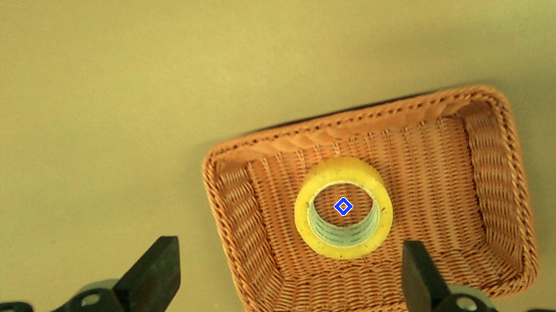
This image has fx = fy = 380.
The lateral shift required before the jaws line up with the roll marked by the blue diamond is 4.5 centimetres to the right.
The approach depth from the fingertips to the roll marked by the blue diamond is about 31.7 centimetres.
